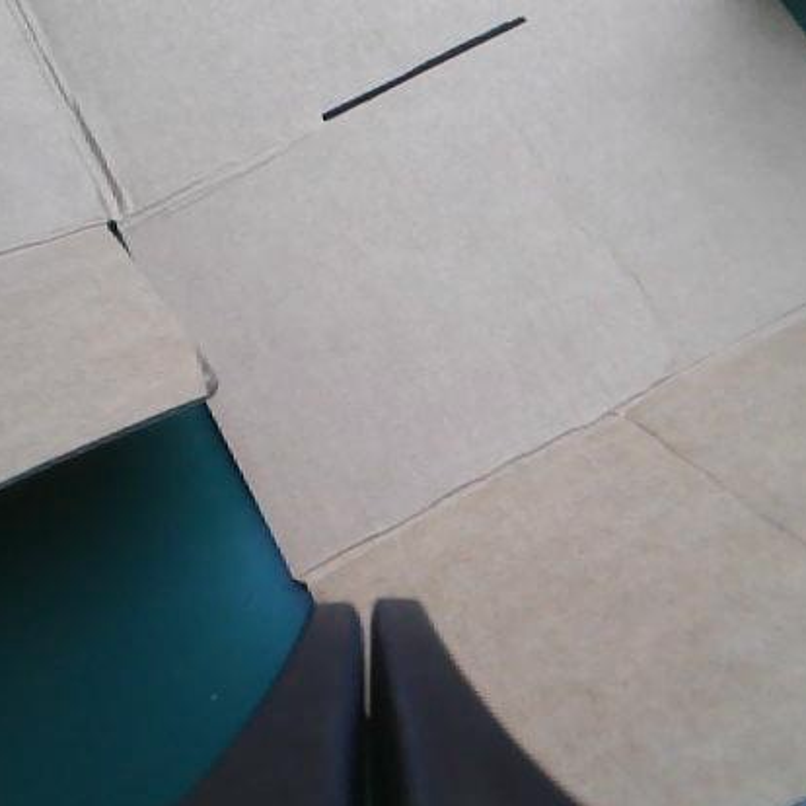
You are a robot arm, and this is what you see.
end effector to the box seen at column 659, row 643 axial:
7.4 centimetres
L/R of the box seen at column 659, row 643 w.r.t. gripper:
right
